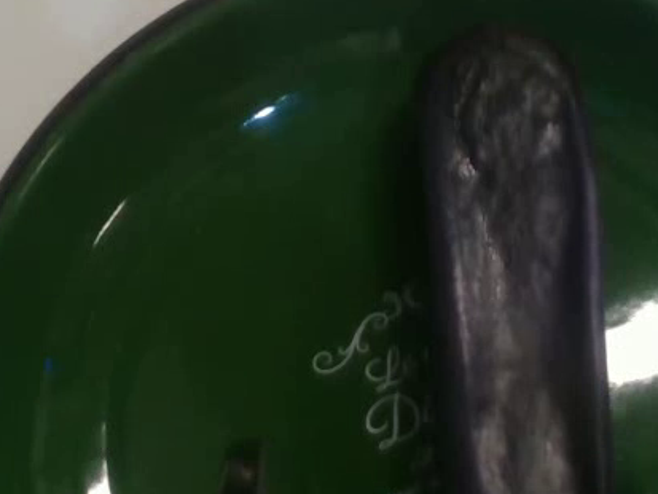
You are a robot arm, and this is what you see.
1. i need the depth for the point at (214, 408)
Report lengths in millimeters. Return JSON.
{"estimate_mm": 234}
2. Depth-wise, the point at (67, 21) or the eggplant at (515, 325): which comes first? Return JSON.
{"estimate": "eggplant at (515, 325)"}
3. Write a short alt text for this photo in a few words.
Dark elongated object on a shiny dish
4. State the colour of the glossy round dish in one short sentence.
The dish is dark green.
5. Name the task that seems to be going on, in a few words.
Possibly picking or placing an eggplant
